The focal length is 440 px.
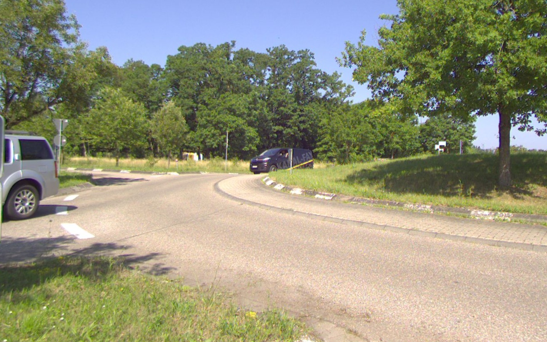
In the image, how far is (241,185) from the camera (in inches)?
610

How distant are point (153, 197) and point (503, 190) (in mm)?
9628

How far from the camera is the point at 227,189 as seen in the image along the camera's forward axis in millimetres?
14667

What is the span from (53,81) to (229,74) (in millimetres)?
49245

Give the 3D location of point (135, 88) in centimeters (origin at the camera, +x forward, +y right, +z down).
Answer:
(7233, -2278, -1314)

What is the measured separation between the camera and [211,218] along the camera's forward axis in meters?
9.31

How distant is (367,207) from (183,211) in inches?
168

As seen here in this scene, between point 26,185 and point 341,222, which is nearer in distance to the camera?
point 341,222

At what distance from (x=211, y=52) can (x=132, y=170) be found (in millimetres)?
48960

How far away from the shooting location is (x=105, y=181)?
19.1 m

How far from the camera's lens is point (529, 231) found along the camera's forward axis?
7.48 meters

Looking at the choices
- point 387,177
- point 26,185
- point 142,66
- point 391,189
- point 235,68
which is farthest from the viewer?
point 142,66

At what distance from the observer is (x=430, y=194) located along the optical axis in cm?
1085

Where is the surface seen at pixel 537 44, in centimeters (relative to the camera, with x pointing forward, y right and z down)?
(1016, 621, -287)

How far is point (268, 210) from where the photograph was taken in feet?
33.8

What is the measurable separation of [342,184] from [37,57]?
37.1 ft

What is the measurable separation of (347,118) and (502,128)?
34.4 m

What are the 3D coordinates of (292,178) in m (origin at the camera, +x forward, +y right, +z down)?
(15.17, 0.66, 0.25)

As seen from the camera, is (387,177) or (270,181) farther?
(270,181)

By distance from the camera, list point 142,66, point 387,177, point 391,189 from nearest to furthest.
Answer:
point 391,189 < point 387,177 < point 142,66

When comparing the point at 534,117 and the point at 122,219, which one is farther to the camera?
the point at 534,117

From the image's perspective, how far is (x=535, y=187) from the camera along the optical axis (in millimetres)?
11563

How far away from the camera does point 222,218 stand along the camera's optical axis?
9.30 meters
